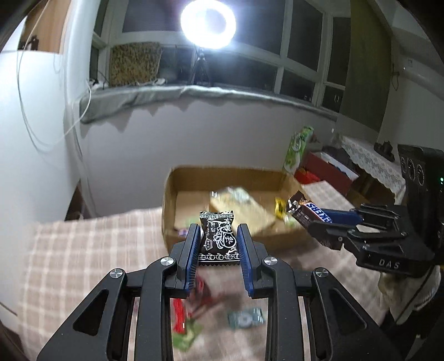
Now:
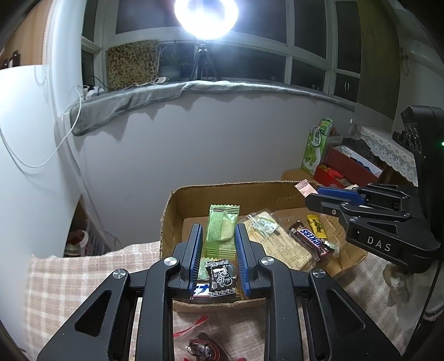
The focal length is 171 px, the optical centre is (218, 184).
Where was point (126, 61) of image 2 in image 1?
[128, 60]
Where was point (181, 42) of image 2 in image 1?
[181, 47]
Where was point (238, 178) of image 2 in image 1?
hidden
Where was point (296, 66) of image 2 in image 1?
[287, 77]
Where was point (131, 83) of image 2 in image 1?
[132, 81]
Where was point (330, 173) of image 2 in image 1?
[308, 176]
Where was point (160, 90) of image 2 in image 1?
[162, 91]
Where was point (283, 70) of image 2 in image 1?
[273, 80]
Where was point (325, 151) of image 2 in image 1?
[305, 155]
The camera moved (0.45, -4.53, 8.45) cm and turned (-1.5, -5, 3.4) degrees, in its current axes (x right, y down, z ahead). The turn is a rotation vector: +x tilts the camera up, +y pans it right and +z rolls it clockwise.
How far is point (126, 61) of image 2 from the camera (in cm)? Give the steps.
In image 1: (128, 60)
Lens distortion: too large to triangulate
Depth ≈ 78.8 cm
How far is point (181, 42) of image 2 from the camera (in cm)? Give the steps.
In image 1: (181, 47)
Lens distortion: too large to triangulate
Depth ≈ 88.2 cm
